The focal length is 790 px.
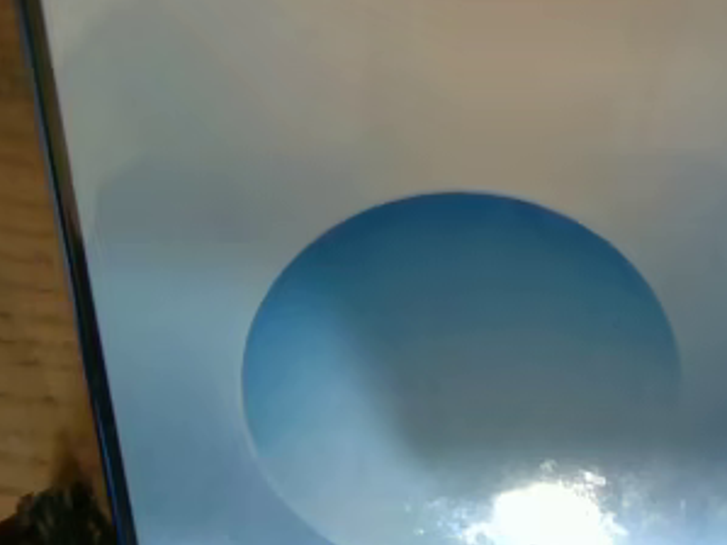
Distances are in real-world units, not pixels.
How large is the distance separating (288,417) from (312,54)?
36 mm

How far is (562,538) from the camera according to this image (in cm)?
8.4

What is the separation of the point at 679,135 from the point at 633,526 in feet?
0.14

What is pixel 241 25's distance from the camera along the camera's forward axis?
0.221 ft

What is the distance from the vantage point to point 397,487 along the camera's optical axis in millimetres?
84

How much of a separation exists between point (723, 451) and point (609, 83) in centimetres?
4.0

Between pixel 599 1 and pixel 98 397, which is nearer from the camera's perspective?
pixel 599 1

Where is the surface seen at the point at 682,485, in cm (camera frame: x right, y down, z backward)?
(3.3, 2.2, -7.9)

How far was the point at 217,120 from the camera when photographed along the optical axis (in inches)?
2.78

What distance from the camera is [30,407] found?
9.5 centimetres

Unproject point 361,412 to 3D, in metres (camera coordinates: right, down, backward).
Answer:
(0.000, 0.014, -0.081)

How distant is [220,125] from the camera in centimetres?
7.1

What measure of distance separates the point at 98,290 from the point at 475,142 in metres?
0.04

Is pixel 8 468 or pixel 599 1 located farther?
pixel 8 468

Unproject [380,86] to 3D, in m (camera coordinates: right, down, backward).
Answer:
(0.002, -0.016, -0.068)

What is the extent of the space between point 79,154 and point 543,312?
0.04 metres

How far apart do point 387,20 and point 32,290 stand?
0.05 metres

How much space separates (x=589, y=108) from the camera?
6.6 cm

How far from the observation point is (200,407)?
8.3cm

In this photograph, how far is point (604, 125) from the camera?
6.6cm
